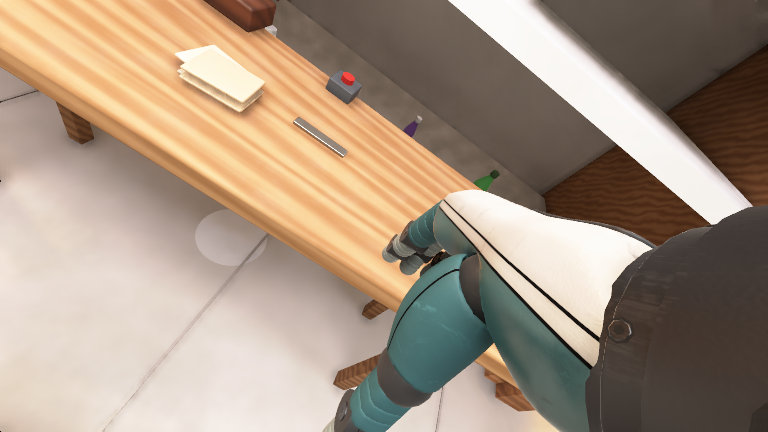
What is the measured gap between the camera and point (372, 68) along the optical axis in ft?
5.058

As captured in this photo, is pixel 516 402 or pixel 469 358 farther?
pixel 516 402

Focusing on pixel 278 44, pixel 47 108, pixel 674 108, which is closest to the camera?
pixel 278 44

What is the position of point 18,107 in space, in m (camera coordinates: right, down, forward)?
(-1.312, -0.389, 1.045)

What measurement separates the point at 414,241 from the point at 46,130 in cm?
155.0

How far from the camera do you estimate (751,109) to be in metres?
1.014

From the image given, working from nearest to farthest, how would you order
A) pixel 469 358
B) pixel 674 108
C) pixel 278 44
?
pixel 469 358, pixel 278 44, pixel 674 108

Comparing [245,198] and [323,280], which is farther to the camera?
[323,280]

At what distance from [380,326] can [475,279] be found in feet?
4.241

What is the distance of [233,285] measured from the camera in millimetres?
1081

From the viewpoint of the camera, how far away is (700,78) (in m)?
1.223

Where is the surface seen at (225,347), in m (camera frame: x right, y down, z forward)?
(-0.527, 0.437, 0.968)

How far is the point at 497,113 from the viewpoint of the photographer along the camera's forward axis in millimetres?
1563

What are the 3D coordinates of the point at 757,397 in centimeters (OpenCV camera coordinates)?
(3.7, 1.8, 2.8)

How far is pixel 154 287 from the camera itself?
0.960 metres

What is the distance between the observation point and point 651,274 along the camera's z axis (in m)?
0.046

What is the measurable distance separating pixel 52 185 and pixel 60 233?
189 millimetres

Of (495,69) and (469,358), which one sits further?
(495,69)

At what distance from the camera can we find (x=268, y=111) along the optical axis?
516 millimetres

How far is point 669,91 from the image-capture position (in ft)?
4.207

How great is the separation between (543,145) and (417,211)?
1.360 metres

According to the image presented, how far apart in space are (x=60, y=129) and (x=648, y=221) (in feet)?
7.280

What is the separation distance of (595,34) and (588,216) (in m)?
0.787
